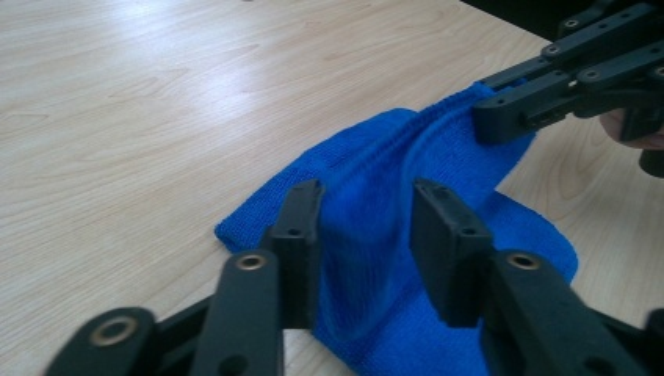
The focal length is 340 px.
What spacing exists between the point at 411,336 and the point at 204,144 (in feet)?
0.549

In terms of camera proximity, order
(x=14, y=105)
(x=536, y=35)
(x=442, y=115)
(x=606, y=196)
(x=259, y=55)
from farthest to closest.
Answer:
1. (x=536, y=35)
2. (x=259, y=55)
3. (x=606, y=196)
4. (x=14, y=105)
5. (x=442, y=115)

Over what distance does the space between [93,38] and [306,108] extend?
190 mm

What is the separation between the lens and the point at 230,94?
0.848ft

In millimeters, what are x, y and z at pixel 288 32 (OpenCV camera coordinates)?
(-43, -155, 336)

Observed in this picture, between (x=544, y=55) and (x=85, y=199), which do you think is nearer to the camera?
(x=544, y=55)

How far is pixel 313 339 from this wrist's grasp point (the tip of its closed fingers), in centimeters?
7.5

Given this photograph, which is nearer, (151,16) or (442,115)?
(442,115)

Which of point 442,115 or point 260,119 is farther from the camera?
point 260,119

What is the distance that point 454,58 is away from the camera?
35.4cm

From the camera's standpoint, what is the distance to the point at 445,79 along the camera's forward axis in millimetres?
322

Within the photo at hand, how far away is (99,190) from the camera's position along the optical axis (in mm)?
187

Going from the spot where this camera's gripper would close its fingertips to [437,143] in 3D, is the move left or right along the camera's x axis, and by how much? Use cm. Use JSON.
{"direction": "right", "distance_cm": 3.7}

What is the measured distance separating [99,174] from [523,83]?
229 mm

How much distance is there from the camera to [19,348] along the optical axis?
135 millimetres

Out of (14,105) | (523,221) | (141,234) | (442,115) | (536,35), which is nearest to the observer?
(442,115)

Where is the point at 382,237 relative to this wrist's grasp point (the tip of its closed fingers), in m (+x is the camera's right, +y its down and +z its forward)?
(0.008, 0.010, 0.004)

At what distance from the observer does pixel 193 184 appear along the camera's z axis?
0.200 meters

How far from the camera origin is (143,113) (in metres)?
0.231

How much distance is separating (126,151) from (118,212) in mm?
47

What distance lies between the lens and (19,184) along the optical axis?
0.183 m

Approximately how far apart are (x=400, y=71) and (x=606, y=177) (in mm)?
190

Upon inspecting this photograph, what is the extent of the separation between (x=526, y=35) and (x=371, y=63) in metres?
0.245

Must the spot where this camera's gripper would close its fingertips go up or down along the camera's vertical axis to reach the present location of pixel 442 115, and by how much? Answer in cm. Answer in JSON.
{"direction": "up", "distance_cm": 4.0}

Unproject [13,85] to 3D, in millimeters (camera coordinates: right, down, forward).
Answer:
(-217, -70, 230)

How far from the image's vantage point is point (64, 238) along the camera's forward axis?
6.56 inches

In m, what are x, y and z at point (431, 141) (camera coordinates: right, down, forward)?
(0.043, -0.020, 0.146)
